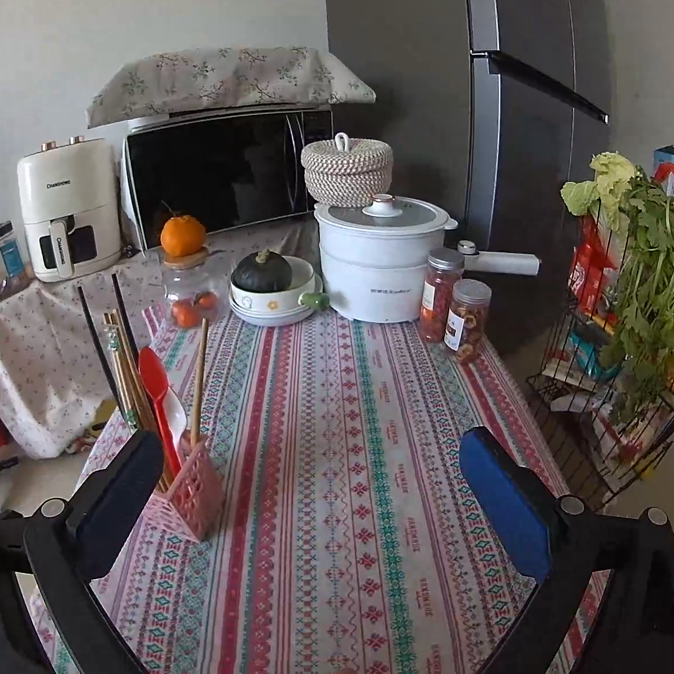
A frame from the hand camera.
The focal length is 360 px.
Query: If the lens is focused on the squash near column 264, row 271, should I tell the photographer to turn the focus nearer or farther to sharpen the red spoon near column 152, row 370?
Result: nearer
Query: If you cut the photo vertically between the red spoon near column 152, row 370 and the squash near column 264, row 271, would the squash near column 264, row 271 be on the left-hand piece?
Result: no
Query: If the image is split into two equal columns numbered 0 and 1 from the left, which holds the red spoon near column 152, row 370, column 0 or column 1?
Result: column 0
